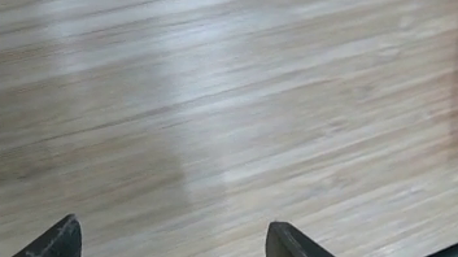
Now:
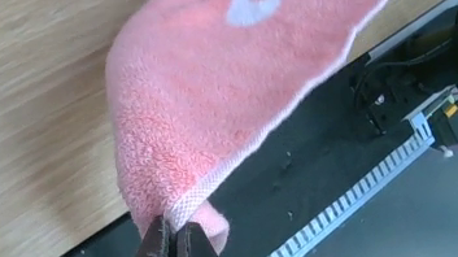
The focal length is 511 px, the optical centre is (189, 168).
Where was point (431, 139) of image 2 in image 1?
out of view
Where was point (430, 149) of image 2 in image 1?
out of view
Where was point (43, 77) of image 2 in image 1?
[80, 30]
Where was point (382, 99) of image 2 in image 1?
out of view
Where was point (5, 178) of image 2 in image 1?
out of view
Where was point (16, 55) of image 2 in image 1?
out of view
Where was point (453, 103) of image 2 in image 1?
out of view
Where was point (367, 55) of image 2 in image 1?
out of view
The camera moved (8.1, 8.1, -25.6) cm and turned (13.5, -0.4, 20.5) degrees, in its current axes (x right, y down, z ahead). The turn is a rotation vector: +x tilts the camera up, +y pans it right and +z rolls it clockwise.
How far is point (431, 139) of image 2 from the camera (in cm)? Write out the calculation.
In image 1: out of view, so can't triangulate
Depth by eye ≈ 57.6 cm
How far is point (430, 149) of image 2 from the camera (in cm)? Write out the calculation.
In image 1: out of view, so can't triangulate
Depth by eye ≈ 57.2 cm
